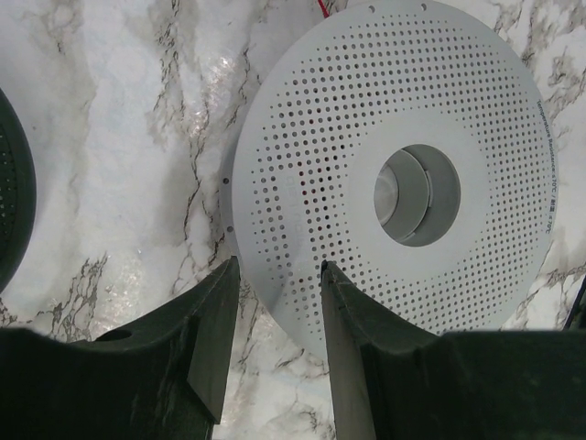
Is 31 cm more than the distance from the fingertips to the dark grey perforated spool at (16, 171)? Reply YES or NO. YES
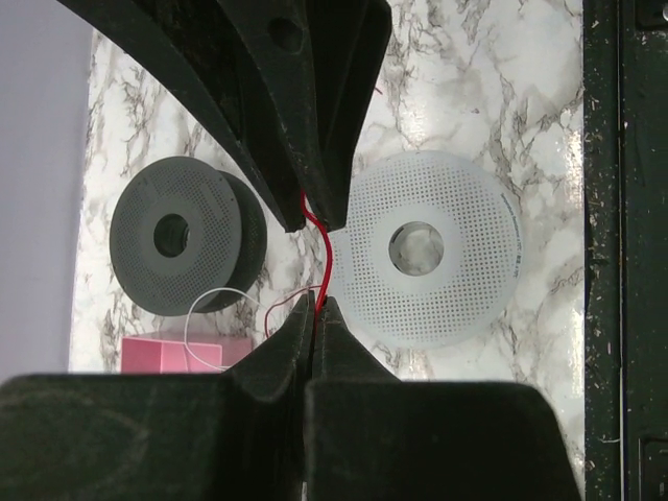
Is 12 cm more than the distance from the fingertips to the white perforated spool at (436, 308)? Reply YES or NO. NO
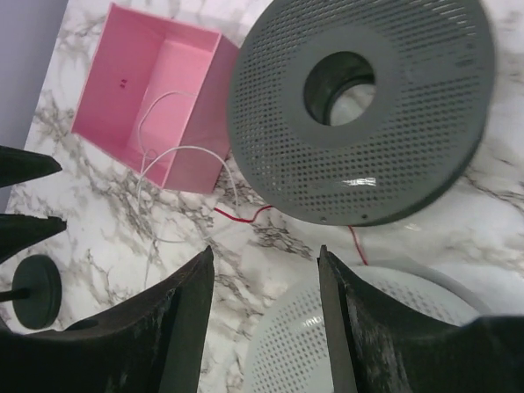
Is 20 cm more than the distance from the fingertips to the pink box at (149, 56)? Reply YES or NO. NO
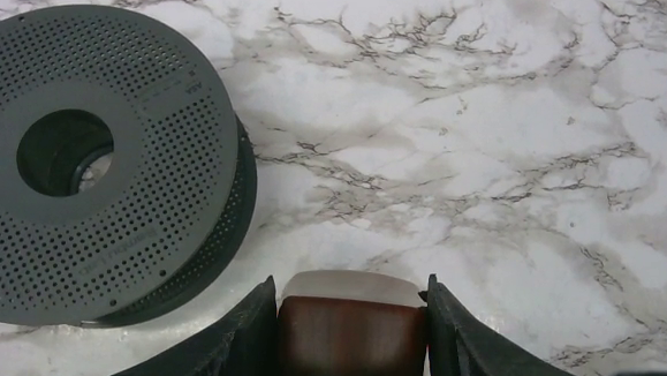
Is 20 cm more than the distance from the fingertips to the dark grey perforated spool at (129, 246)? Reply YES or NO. YES
